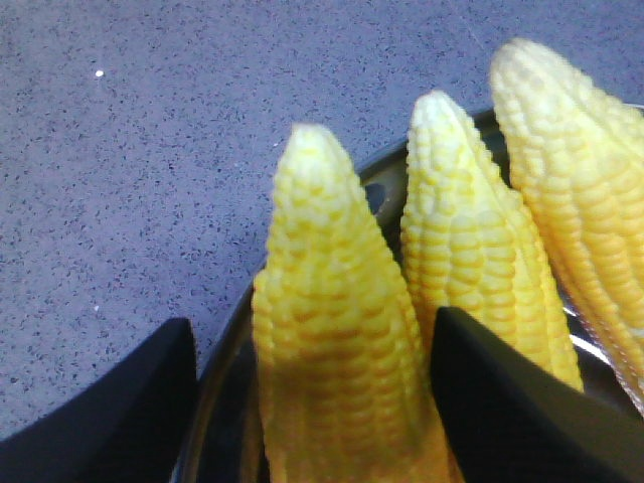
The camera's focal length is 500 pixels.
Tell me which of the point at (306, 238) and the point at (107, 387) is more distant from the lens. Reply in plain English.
Of the pair the point at (306, 238) and the point at (107, 387), the one farther out is the point at (306, 238).
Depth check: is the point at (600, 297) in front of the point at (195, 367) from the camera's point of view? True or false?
false
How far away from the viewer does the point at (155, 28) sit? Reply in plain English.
The z-distance from the camera to the point at (155, 28) is 0.355 metres.
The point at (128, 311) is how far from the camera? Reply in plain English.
The z-distance from the camera to the point at (128, 311) is 0.275 metres.
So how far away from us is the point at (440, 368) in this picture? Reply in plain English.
The point at (440, 368) is at a depth of 0.111 metres.
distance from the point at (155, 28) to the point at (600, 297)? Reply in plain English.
Measured in 3D, the distance from the point at (155, 28) to the point at (600, 297) is 0.326 metres.
